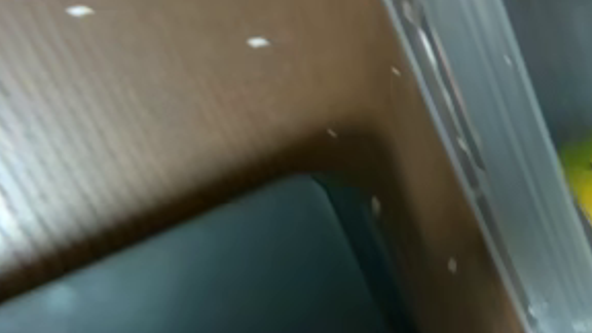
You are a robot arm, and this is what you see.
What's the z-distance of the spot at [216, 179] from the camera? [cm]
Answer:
29.4
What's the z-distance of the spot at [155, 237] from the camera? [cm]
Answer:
29.2
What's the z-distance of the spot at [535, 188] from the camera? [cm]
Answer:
22.3
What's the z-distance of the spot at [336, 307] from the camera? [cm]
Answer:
31.0
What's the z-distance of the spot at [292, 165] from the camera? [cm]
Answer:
29.7
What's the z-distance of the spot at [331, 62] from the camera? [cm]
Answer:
29.0
